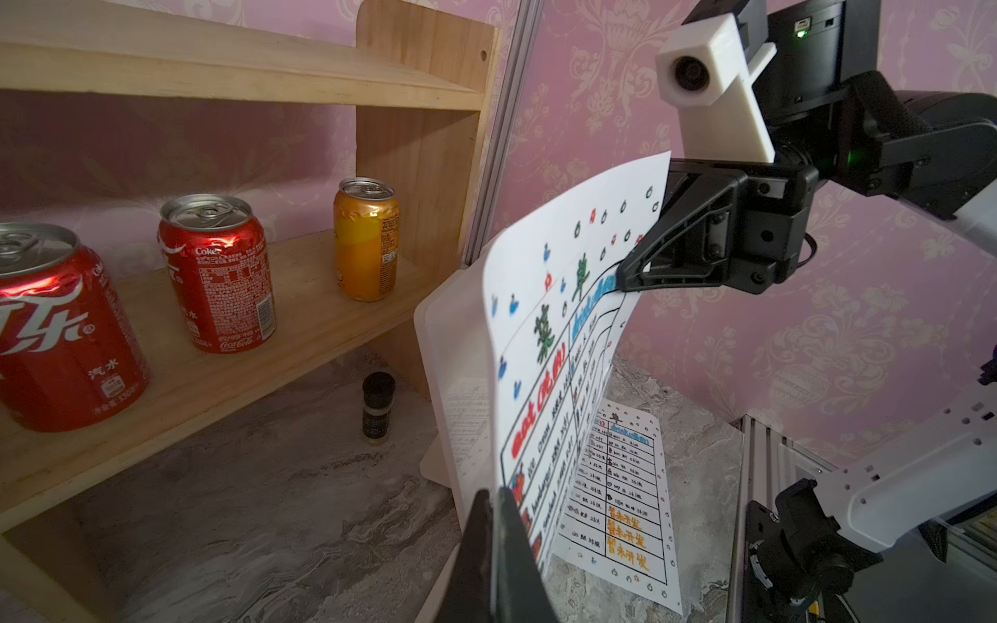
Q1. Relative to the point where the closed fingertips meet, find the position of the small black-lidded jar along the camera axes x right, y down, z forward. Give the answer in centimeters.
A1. -15.1, 4.5, 36.2

